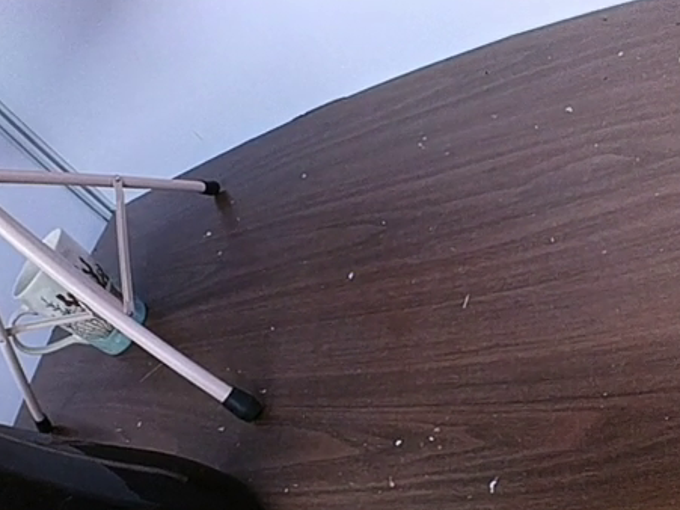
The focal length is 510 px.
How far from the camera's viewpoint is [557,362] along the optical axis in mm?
262

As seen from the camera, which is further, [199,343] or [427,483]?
[199,343]

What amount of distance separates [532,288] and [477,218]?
0.269ft

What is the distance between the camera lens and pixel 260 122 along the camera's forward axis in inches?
27.15

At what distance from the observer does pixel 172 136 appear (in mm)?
745

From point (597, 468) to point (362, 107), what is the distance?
0.459 meters

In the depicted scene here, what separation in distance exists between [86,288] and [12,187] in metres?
0.597

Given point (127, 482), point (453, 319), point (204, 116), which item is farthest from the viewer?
point (204, 116)

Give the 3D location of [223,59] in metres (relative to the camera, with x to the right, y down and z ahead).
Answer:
(-0.151, -0.252, 0.619)

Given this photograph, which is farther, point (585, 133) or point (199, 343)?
point (199, 343)

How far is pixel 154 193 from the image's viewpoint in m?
0.800

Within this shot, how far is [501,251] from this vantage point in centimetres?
33.3

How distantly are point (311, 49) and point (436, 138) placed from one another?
22.6 cm

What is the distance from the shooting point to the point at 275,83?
634mm

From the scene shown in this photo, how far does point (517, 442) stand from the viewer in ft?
0.809

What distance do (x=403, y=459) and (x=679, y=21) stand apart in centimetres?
44.4

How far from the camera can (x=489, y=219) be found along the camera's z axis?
0.358 meters

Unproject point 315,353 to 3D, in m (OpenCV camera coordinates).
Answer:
(-0.018, 0.073, 0.373)

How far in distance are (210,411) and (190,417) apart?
25 millimetres

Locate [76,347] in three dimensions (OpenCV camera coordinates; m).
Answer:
(-0.365, 0.122, 0.636)

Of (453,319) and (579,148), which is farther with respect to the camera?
(579,148)

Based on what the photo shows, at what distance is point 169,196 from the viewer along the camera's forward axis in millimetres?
750

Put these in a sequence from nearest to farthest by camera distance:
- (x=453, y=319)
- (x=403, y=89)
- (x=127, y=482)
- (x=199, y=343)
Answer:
(x=127, y=482) < (x=453, y=319) < (x=199, y=343) < (x=403, y=89)
